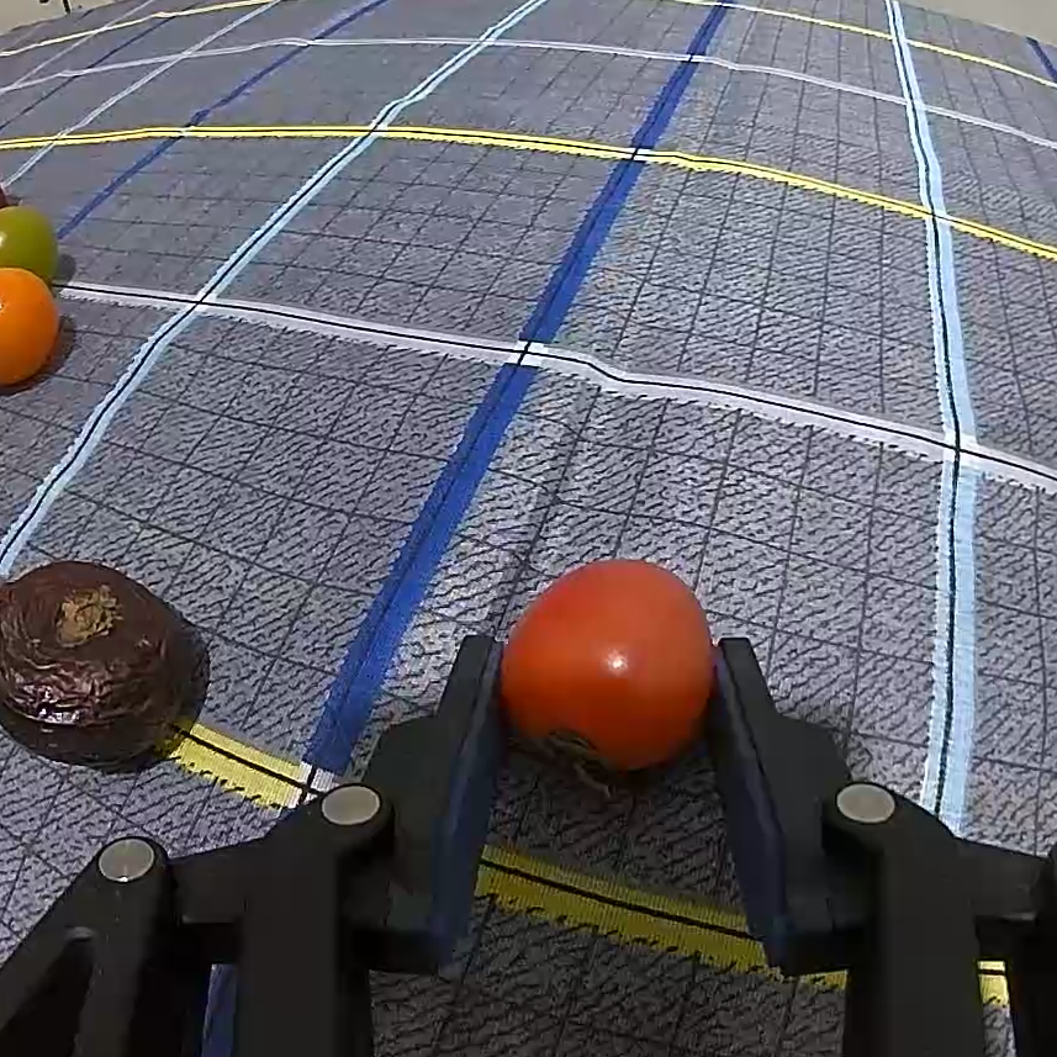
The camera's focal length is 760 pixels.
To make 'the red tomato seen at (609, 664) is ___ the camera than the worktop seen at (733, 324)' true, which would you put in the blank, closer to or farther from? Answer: closer to
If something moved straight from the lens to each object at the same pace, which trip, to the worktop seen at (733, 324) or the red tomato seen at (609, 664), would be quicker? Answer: the red tomato
